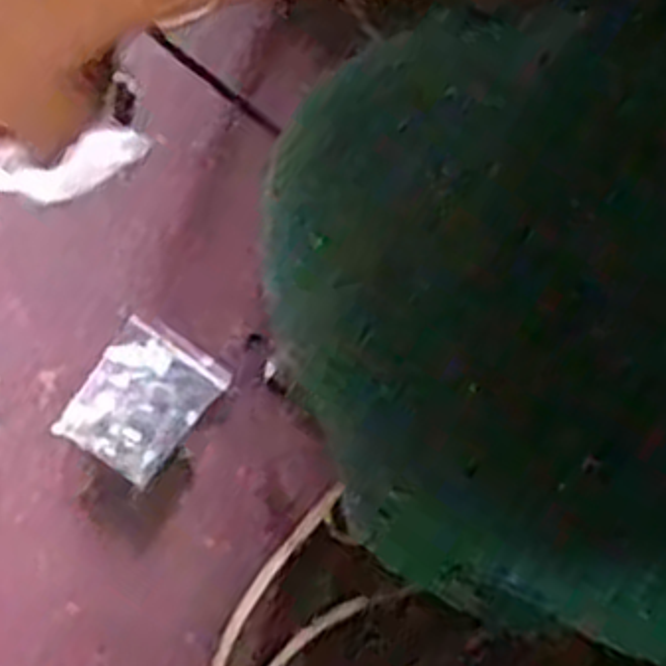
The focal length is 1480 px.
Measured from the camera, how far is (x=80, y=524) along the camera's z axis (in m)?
0.739

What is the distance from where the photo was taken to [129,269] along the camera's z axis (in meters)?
0.742

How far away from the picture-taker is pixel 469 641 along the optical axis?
73.3 cm

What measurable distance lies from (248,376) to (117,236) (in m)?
0.096

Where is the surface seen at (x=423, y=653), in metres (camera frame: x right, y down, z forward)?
(0.042, 0.151, 0.735)

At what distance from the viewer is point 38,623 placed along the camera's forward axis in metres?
0.736

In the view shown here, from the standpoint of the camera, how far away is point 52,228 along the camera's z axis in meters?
0.742

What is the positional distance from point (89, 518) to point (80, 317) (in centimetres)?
10.0

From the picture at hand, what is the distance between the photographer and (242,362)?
734 millimetres

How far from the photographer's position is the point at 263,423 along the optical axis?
73.5 centimetres

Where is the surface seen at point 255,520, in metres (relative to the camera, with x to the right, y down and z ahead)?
(-0.039, 0.091, 0.741)

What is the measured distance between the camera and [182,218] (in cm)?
73.2

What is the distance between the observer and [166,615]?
740 mm

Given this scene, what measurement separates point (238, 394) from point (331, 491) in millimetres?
65

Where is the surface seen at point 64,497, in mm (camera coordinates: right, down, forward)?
(-134, 81, 738)

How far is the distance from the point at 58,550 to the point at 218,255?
165 mm
